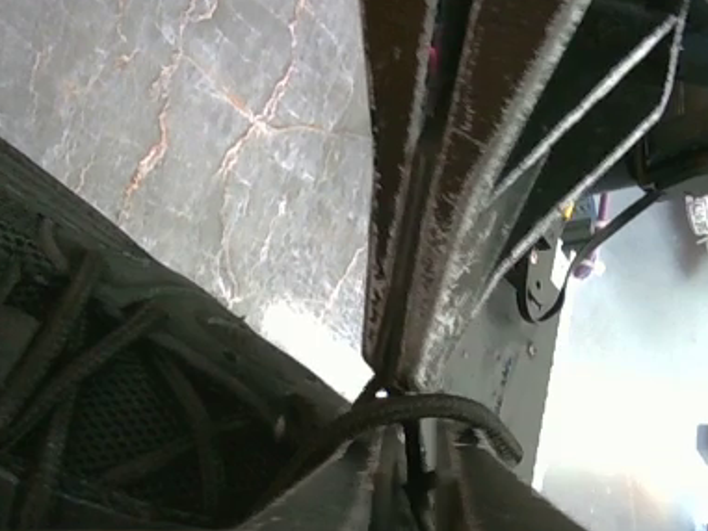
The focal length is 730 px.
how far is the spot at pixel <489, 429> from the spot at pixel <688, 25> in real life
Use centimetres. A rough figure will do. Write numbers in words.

eight centimetres

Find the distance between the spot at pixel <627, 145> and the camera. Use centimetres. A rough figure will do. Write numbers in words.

fourteen centimetres

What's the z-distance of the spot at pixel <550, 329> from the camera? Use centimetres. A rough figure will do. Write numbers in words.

forty-five centimetres

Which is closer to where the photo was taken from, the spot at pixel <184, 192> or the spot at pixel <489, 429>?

the spot at pixel <489, 429>

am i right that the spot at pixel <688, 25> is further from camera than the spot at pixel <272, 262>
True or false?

false

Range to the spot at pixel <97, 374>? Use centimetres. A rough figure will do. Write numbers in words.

thirteen centimetres

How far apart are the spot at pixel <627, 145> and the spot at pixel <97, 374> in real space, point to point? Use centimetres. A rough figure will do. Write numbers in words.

eleven centimetres

